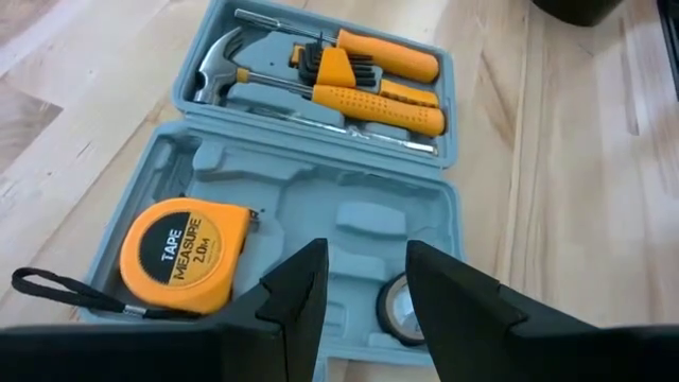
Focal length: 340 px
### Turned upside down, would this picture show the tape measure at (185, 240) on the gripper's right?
Yes.

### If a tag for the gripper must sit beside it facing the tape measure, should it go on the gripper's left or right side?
Left.

